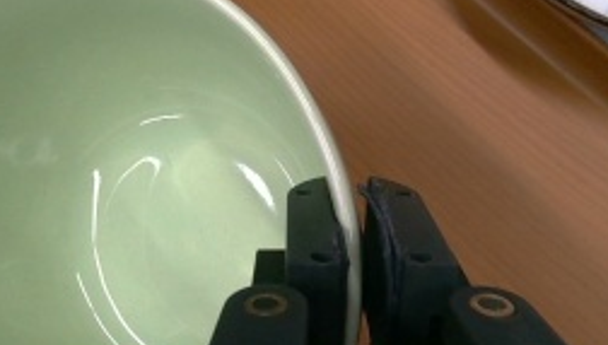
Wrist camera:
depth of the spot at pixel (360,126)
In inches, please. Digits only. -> 6.8
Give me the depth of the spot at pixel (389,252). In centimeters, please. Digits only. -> 8.2
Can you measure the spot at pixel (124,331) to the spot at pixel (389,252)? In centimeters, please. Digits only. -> 10.8
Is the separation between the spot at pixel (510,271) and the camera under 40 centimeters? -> Yes
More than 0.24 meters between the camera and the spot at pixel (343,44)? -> No
